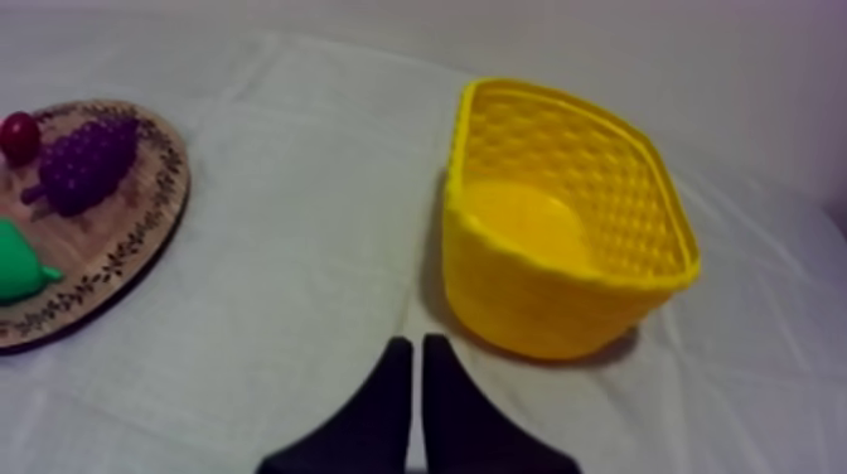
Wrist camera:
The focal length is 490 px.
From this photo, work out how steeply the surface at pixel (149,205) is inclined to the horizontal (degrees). 7°.
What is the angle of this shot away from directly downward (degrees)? 45°.
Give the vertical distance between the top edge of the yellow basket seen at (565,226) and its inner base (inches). 4.1 in.
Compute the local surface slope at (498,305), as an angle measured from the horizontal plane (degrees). 81°.
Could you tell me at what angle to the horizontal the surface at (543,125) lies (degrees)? 86°.
